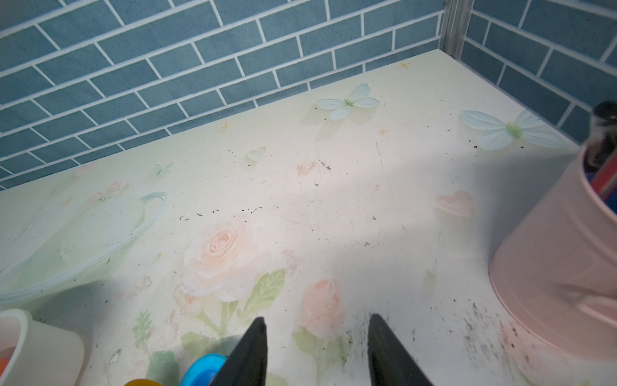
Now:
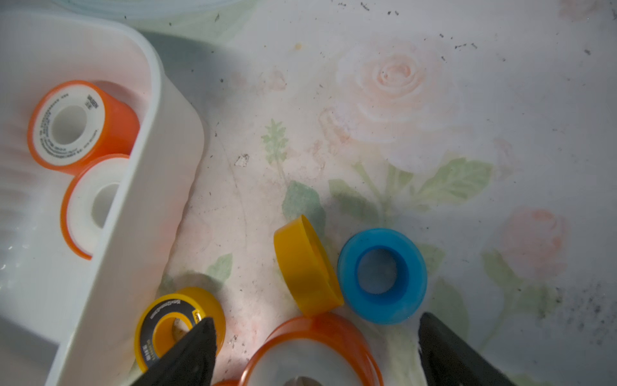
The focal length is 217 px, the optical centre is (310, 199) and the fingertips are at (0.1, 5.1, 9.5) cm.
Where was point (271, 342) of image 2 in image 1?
out of view
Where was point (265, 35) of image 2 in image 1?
[139, 257]
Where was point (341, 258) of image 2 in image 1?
out of view
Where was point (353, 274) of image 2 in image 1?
out of view
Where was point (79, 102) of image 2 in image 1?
out of view
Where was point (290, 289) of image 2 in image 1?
out of view
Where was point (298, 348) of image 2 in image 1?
out of view
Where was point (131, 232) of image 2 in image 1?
out of view
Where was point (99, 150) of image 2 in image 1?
out of view
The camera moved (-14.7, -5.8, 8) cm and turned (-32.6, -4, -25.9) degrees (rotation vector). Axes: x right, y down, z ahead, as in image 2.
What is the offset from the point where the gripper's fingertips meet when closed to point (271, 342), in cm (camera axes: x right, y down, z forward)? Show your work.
Match in image 1: out of view, so can't triangulate
Depth by eye: about 10.9 cm
Right of the camera: about -2.0 cm
Down from the camera: about 6.7 cm
Offset = (right, down, depth) - fingertips = (-2.0, 6.7, 10.9) - (0.1, 5.1, 9.5) = (-2.1, 1.6, 1.4) cm
Would closing now pinch that exact spot? no
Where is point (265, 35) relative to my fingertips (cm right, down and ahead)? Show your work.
Match in image 1: (139, 257)
Lens distortion: small
Without the rotation = (139, 257) rotated by (32.6, 4, 25.9) degrees = (165, 50)
Disparity in x = 165 - 265 = -100 px
Pixels from centre = 165 - 310 = -145 px
Depth = (focal length * move right - pixels from centre * move ahead) / disparity = (217 * (-14.7) - (-145) * 8) / (-100) = (-3189.9 - (-1160)) / (-100) = -2029.9 / (-100) = 20.3 cm
Right of the camera: about -4.3 cm
Down from the camera: about -14.3 cm
Offset = (right, down, depth) - fingertips = (-4.3, -14.3, 20.3) - (0.1, 5.1, 9.5) = (-4.4, -19.4, 10.8) cm
Would closing now pinch that exact spot? no
